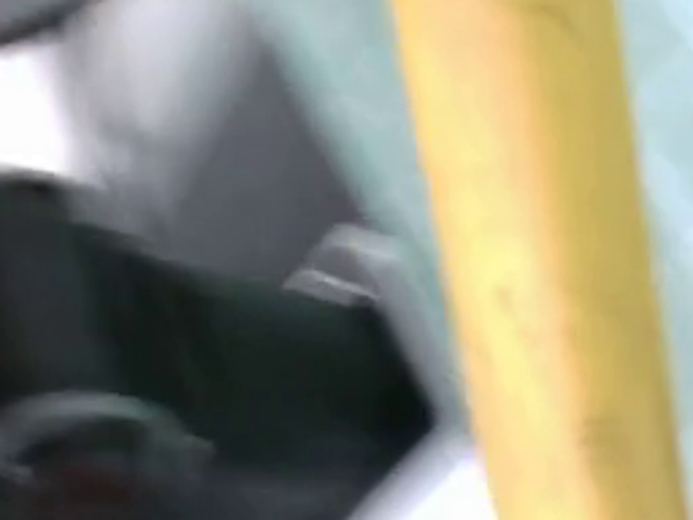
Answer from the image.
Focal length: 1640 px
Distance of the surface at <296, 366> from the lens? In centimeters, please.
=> 50.8 cm
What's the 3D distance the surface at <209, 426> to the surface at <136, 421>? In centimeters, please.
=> 2.5 cm
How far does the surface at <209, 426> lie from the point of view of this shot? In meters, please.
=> 0.480 m
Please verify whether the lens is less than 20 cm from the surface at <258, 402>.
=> no
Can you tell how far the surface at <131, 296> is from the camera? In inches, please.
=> 19.2 in
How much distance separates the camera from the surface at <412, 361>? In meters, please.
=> 0.544 m
